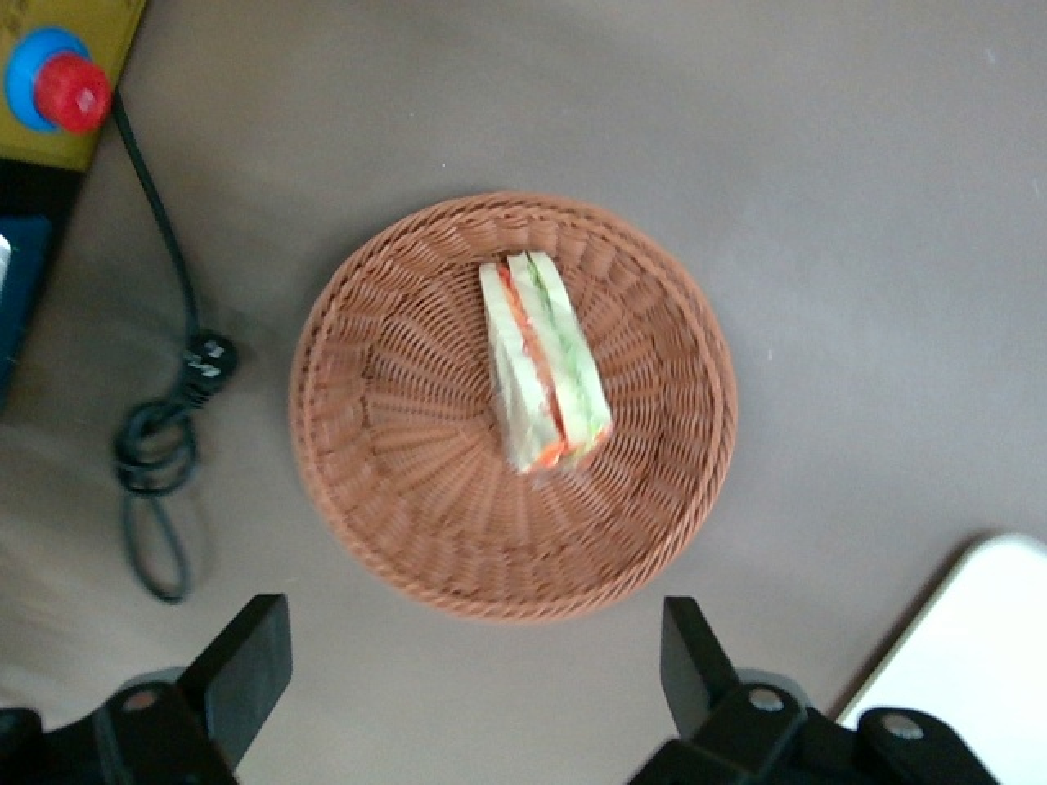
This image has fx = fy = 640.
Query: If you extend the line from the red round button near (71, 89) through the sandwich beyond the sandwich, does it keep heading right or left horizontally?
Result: Right.
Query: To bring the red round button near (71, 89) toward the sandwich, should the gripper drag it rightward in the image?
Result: Yes.
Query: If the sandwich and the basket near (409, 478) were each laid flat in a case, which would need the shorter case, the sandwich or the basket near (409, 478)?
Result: The sandwich.
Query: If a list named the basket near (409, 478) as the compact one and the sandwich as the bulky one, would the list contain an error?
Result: Yes.
